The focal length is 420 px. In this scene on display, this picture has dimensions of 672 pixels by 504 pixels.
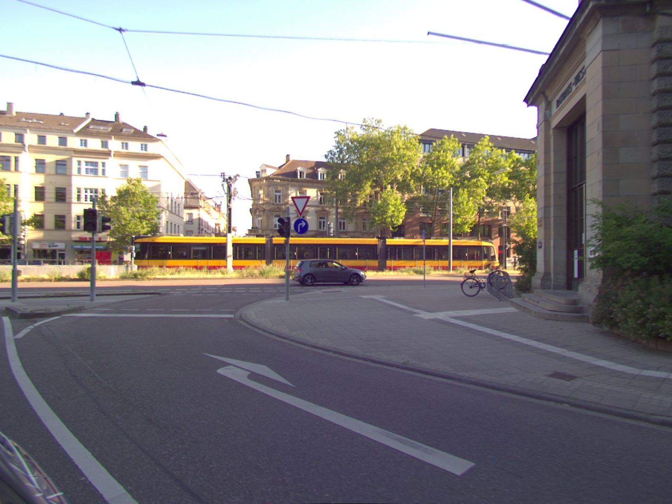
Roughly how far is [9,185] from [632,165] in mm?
63701

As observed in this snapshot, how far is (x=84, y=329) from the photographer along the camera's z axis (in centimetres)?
927

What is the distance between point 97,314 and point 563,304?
12.1 metres

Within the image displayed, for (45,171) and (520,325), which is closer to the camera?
(520,325)

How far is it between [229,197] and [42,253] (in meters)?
39.4

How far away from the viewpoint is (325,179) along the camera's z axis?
65087mm

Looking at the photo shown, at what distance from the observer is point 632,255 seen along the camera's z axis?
23.6 feet

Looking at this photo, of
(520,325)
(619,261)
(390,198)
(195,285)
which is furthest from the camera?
(390,198)

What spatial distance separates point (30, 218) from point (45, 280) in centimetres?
3659

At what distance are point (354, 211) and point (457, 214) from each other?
13.9 m

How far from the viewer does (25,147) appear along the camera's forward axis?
5370cm

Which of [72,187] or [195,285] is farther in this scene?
[72,187]

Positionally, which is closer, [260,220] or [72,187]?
[72,187]

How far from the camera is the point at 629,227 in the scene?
7.58 m

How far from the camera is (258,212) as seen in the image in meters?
62.8

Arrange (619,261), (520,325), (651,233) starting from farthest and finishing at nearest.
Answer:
(520,325) → (619,261) → (651,233)

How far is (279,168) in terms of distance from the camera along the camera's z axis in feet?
222

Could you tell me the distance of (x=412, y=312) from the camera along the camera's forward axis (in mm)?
12182

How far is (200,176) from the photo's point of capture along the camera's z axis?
29.2 metres

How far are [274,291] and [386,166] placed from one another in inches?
1398

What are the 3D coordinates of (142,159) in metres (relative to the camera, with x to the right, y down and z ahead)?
(-25.61, -11.95, 56.63)

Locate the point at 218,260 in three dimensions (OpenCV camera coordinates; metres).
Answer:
(-10.93, 0.78, 39.72)

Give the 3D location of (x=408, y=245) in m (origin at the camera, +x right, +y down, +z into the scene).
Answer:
(7.30, -0.64, 41.96)
